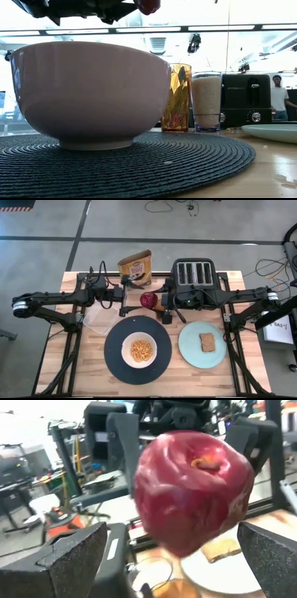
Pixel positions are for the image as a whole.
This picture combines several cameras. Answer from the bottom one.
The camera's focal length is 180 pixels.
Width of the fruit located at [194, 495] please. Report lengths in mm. 65
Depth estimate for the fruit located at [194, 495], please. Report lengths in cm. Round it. 9
